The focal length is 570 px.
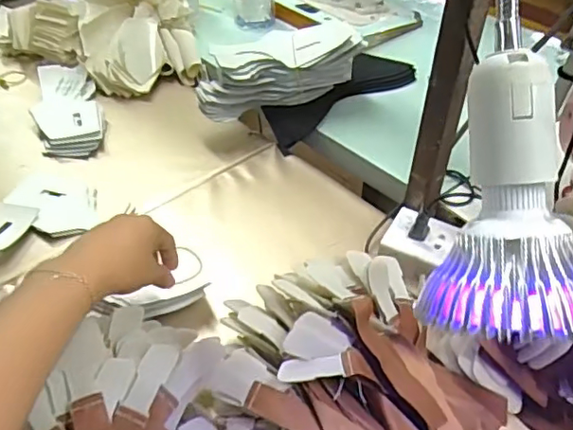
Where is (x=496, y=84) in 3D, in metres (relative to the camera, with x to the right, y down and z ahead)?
(0.091, -0.056, 0.246)

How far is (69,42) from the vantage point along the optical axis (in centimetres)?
93.7

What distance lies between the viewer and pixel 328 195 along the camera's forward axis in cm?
73.3

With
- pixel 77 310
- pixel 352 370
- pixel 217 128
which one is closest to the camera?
pixel 77 310

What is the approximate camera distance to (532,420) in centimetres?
50.4

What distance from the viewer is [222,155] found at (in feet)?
2.622

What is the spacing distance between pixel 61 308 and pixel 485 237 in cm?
26.3

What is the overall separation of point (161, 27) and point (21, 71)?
0.250 m

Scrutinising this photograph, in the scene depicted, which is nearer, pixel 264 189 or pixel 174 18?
pixel 264 189

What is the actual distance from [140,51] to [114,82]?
6.7 cm

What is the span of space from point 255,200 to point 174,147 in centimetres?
16.7

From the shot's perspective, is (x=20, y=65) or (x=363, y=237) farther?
(x=20, y=65)

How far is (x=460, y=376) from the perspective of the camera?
1.695 feet

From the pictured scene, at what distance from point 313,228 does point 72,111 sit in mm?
424

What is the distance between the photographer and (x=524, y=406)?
50.9 centimetres

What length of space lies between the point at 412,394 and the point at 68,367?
0.277 meters

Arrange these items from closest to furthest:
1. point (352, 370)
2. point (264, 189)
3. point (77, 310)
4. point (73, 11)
point (77, 310) < point (352, 370) < point (264, 189) < point (73, 11)

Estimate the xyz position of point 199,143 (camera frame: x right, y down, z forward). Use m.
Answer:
(-0.125, -0.103, 0.816)

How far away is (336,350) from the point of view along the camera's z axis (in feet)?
1.591

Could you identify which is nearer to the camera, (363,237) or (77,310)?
(77,310)

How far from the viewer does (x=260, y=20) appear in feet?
3.375

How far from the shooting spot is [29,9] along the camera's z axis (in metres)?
0.947

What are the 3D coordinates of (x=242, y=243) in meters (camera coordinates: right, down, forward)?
(-0.051, 0.034, 0.670)
